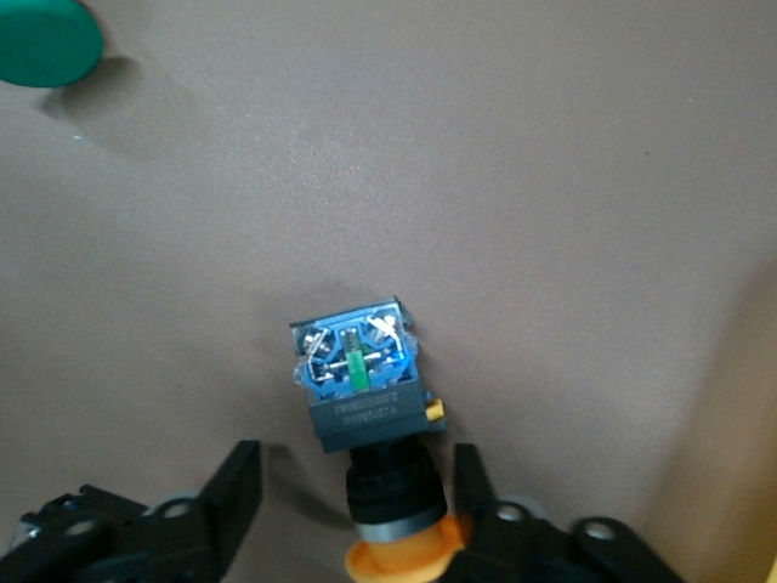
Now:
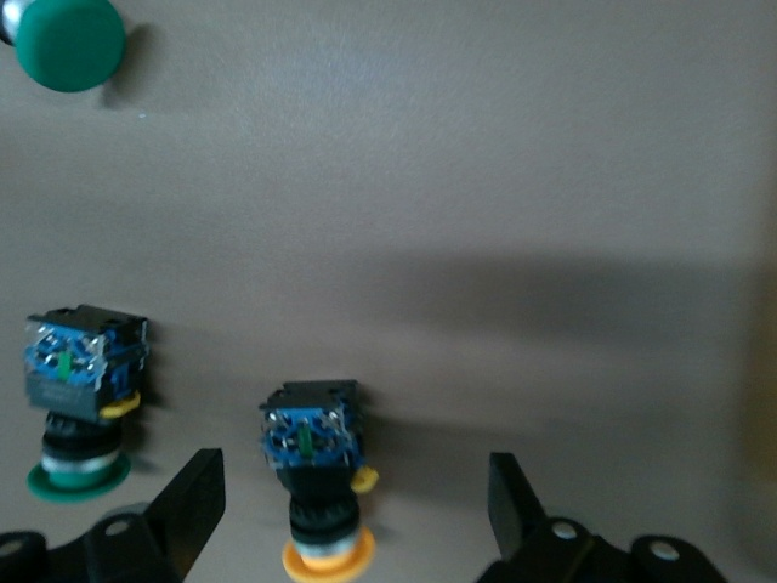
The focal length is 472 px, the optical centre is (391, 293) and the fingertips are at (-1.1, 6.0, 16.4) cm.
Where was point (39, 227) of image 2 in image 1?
out of view
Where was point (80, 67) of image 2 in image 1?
[28, 64]
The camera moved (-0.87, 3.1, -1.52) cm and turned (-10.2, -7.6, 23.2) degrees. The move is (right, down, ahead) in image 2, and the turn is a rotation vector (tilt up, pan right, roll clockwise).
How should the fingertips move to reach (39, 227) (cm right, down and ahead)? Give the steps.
Same point in image 1: out of view, so can't triangulate
Depth by eye ≈ 20.4 cm
Right of the camera ≈ -15.4 cm
Down from the camera ≈ -2.9 cm
From the fingertips = (right, down, depth) - fingertips = (-15.4, -2.9, 20.4) - (-1.1, 6.0, 16.4) = (-14.3, -8.9, 4.0) cm
Would closing now pinch that exact spot? no
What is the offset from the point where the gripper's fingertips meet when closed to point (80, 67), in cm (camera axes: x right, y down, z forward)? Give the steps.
Same point in image 1: (28, 64)
Lens distortion: small
Corrected for the turn = (28, 64) rotated by (10.2, 7.6, -23.2) degrees = (23, 135)
Parallax in y = 135 - 67 = 68 px
Pixels from centre = 135 - 293 = -158 px
Depth = (focal length * move down - pixels from centre * move ahead) / parallax = (472 * 3.1 - (-158) * (-1.52)) / 68 = (1463.2 - 240.16) / 68 = 1223.04 / 68 = 18.0 cm
Right of the camera ≈ -12.1 cm
Down from the camera ≈ -8.7 cm
From the fingertips = (right, down, depth) - fingertips = (-12.1, -8.7, 18.0) - (-1.1, 6.0, 16.4) = (-11.0, -14.7, 1.6) cm
Would closing now pinch that exact spot? no
